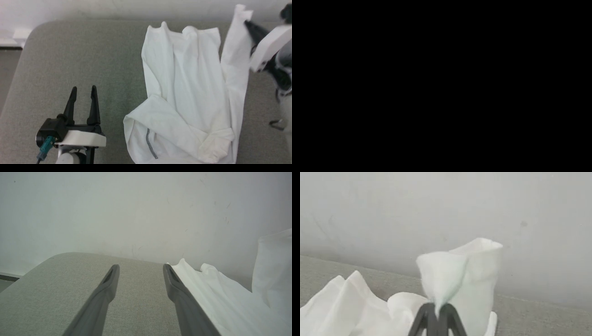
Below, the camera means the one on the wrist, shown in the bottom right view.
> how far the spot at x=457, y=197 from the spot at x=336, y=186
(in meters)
about 0.21 m
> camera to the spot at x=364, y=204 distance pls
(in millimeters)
about 485 mm
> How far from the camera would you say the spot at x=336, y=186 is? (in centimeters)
about 48 cm
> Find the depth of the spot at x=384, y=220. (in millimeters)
about 497 mm
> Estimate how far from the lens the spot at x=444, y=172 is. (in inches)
about 16 in
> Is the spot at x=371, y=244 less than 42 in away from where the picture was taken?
yes
